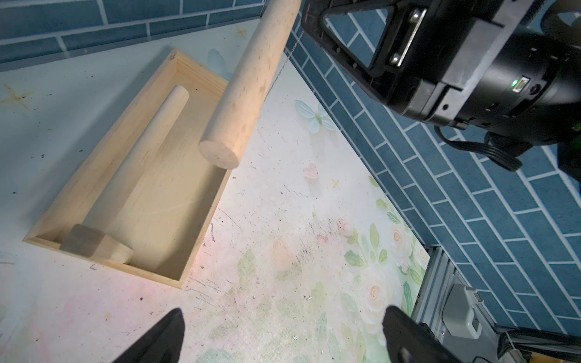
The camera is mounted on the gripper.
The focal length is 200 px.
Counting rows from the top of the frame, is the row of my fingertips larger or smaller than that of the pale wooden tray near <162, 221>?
larger
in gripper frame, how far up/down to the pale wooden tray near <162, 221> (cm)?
6.7 down
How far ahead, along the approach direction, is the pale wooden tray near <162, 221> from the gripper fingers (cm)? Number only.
16.9
